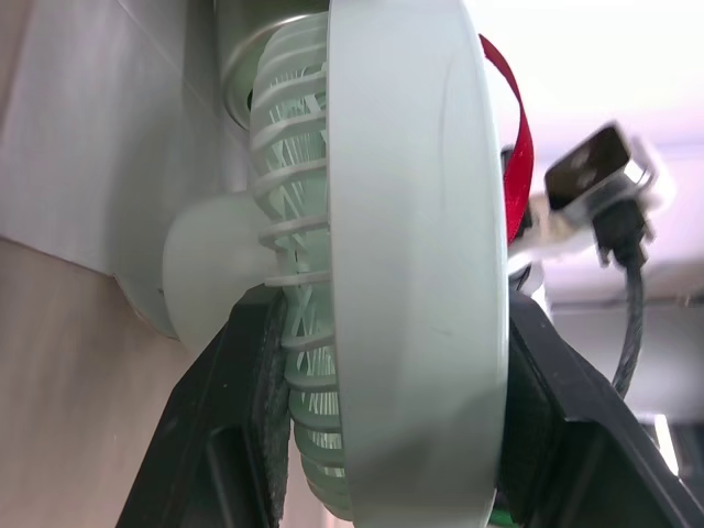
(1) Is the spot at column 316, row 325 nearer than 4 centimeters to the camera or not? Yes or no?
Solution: no
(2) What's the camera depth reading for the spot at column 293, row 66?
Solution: The spot at column 293, row 66 is at a depth of 8.1 centimeters.
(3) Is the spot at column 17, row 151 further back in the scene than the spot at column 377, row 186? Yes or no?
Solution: yes
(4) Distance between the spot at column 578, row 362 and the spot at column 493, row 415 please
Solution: The vector from the spot at column 578, row 362 to the spot at column 493, row 415 has a length of 1.5 centimeters.
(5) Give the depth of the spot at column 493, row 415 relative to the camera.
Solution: Along the camera's viewing axis, the spot at column 493, row 415 is 6.1 centimeters out.
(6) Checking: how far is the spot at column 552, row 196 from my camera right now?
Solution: The camera is separated from the spot at column 552, row 196 by 21.2 centimeters.
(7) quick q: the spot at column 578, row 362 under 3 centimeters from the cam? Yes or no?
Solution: no
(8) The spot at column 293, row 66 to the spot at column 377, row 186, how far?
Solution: distance from the spot at column 293, row 66 to the spot at column 377, row 186 is roughly 3.6 centimeters
